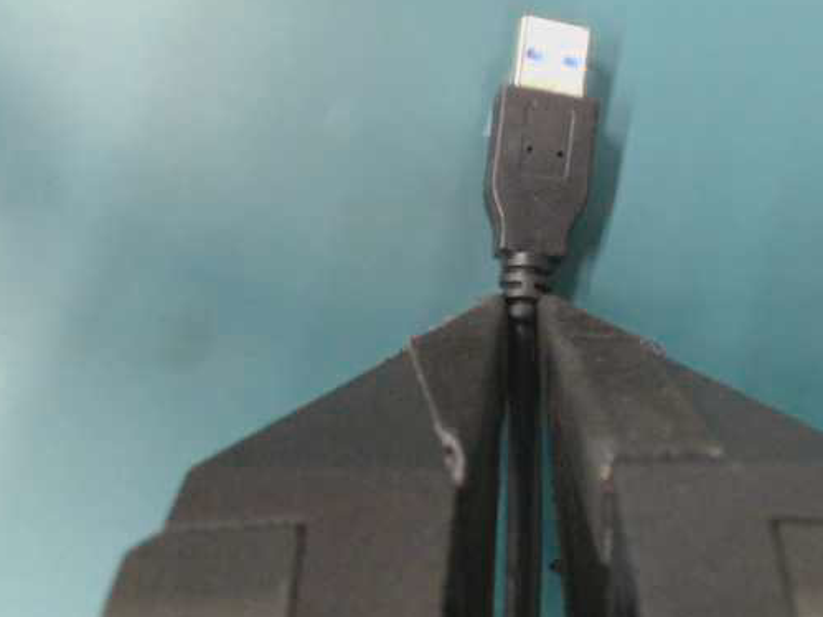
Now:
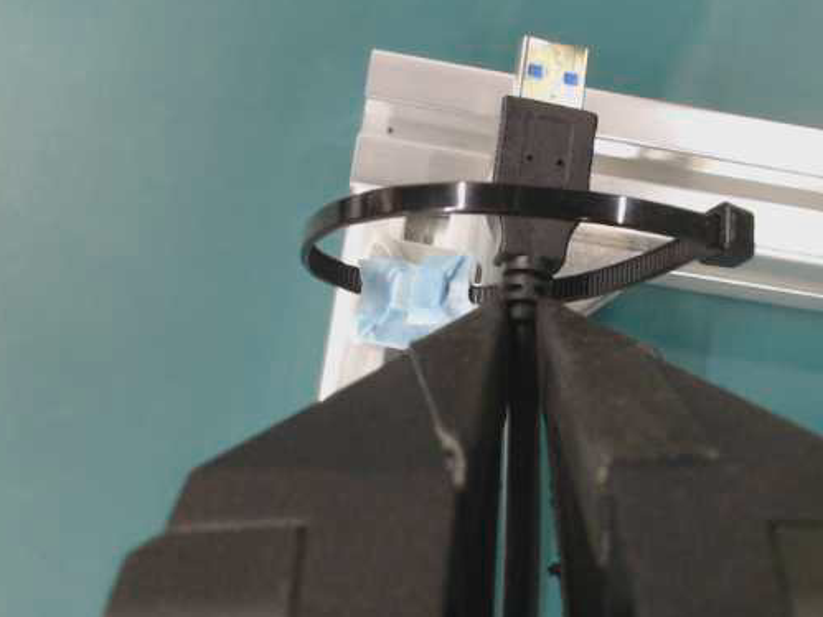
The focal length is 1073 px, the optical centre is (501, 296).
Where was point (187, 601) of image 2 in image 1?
on the gripper
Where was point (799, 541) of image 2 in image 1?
on the gripper
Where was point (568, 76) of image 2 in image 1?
moved
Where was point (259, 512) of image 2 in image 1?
on the gripper
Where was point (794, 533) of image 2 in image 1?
on the gripper
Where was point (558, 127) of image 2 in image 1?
moved
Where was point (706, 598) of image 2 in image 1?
on the gripper
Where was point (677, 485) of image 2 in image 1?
on the gripper
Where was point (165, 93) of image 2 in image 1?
out of view
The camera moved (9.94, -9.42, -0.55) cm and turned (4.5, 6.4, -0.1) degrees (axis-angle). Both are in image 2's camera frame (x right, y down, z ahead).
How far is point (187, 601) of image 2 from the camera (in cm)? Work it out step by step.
Match in image 1: it moves with the camera, so can't triangulate
Depth ≈ 6.8 cm
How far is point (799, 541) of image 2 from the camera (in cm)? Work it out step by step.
Match in image 1: it moves with the camera, so can't triangulate
Depth ≈ 7.3 cm
